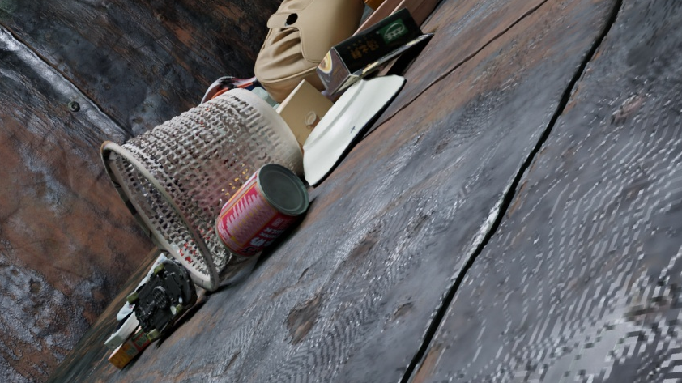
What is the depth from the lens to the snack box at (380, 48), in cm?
94.1
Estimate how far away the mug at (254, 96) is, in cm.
117.6
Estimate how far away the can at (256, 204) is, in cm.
79.9
